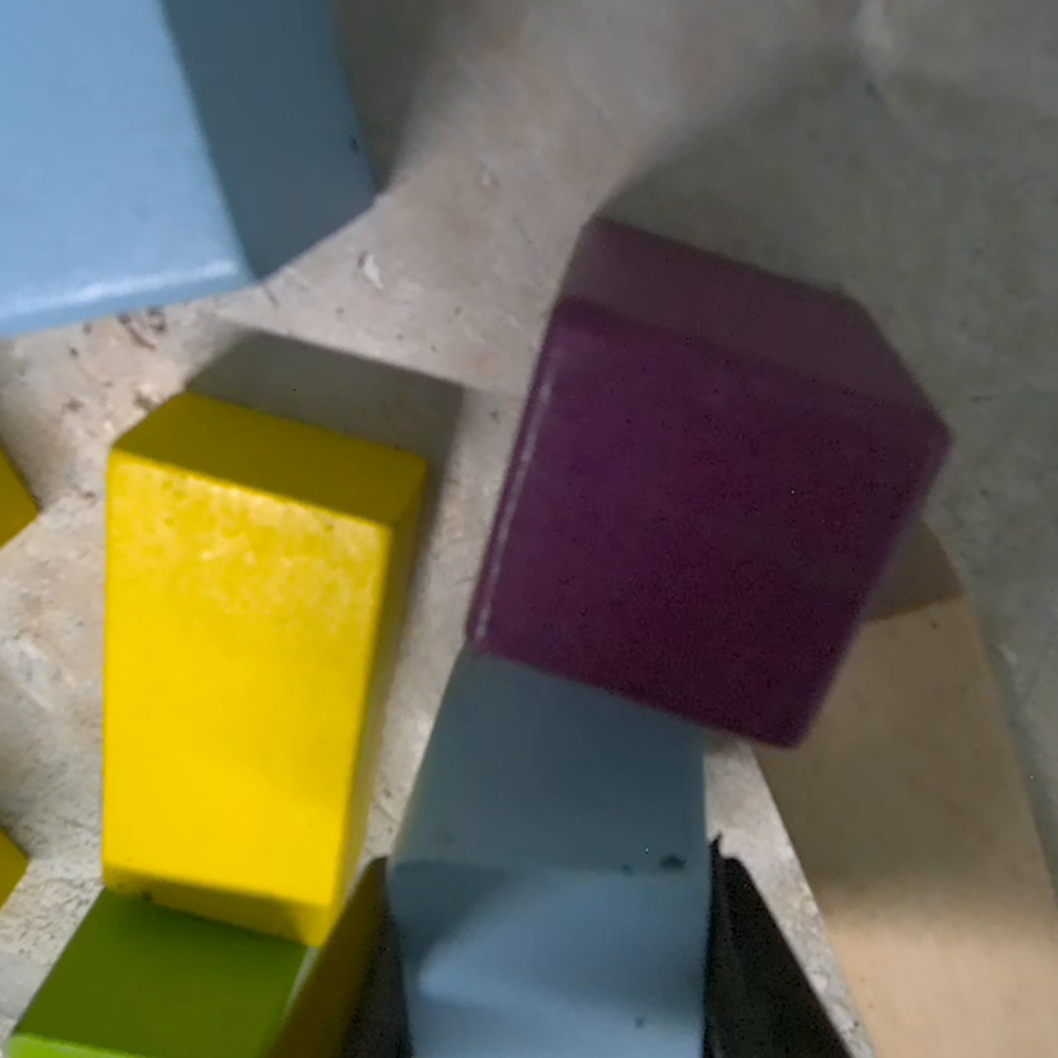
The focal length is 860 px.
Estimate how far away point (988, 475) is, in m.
0.09
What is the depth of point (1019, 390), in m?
0.09
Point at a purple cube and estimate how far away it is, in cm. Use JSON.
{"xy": [736, 442], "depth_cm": 6.0}
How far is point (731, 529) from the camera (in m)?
0.06
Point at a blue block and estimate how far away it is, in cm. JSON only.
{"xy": [37, 12], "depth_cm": 5.5}
